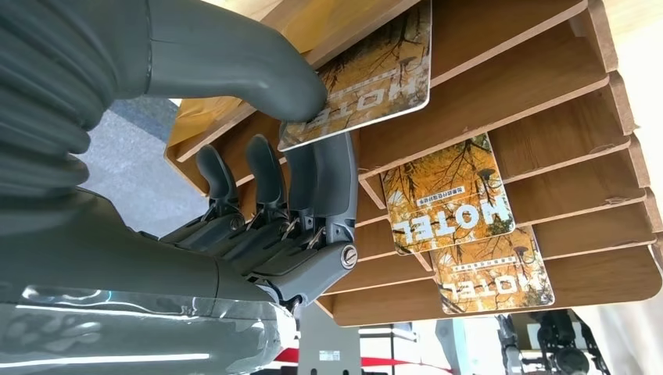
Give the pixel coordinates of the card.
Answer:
[363,73]

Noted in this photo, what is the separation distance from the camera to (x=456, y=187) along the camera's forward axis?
0.565ft

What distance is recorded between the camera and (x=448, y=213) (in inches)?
6.91

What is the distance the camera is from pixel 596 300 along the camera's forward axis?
0.622ft

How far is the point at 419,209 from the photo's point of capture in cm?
18.4

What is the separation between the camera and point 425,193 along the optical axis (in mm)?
182

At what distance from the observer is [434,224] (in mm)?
180
